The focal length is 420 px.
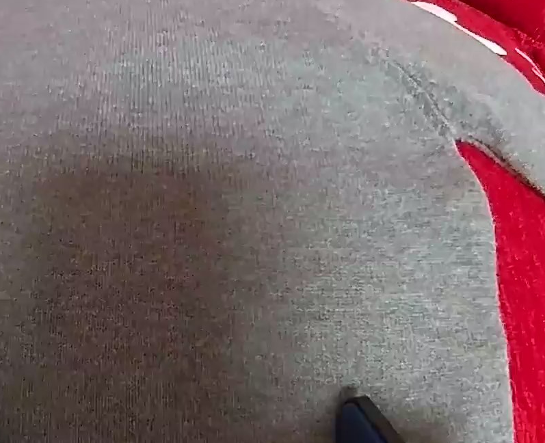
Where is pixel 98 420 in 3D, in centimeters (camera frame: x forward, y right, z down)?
(9.5, -4.4, 5.3)

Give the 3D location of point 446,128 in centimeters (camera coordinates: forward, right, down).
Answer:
(16.5, 7.5, -4.0)

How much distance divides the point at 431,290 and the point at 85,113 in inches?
5.26

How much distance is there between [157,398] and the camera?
0.334ft

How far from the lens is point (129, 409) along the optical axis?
9.9 centimetres

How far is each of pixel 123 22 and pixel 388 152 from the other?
0.126m

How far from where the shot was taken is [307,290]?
124mm

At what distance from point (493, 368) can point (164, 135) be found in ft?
0.453

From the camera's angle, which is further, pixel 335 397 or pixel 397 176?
pixel 397 176

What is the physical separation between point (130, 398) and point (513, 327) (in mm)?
143

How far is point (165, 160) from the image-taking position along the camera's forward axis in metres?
0.133

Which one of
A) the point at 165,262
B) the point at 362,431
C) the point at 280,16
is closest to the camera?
the point at 362,431

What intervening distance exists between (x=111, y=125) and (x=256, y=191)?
0.181ft

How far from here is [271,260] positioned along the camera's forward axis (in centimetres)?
12.6

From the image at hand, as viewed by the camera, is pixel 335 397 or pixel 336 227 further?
pixel 336 227

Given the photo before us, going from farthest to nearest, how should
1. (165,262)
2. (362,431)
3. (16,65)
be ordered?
(16,65) > (165,262) > (362,431)

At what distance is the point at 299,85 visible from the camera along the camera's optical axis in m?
0.164

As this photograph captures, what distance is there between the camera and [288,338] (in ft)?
0.383

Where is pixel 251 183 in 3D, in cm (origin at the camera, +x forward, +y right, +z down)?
(13.6, -0.6, -1.2)

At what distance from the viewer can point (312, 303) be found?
0.123 metres

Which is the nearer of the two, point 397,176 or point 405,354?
point 405,354

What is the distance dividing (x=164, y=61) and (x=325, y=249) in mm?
97

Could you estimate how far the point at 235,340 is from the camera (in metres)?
0.113
